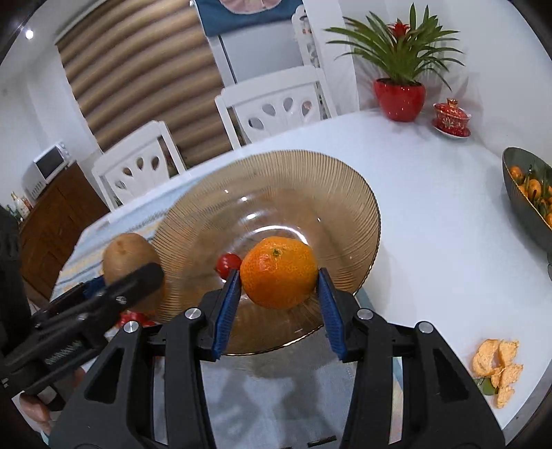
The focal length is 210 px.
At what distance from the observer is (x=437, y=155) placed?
34.7 centimetres

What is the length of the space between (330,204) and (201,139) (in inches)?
67.49

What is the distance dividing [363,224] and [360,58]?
1.944 feet

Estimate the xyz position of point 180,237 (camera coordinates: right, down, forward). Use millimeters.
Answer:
(-138, 23, 285)

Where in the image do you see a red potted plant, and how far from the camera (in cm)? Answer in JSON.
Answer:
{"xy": [400, 96], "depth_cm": 41.0}

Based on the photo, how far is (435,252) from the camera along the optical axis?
217 mm

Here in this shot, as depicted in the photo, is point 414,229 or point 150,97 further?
point 150,97

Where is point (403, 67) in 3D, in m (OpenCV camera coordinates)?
(0.315, -0.382, 0.352)

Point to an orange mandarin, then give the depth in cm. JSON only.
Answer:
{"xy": [278, 271], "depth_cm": 10.5}

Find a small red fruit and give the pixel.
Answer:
[228, 264]

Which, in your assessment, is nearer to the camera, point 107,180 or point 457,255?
point 457,255

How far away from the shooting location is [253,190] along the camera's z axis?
0.33 meters

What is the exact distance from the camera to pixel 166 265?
0.25m

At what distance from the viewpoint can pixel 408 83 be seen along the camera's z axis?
0.39 metres

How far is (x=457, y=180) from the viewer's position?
0.29 m

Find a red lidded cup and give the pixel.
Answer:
(452, 118)

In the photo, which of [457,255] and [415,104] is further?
[415,104]

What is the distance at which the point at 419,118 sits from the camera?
1.578 ft

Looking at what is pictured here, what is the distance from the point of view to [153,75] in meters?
1.18

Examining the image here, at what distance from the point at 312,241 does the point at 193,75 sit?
170.9cm

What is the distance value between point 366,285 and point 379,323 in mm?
169
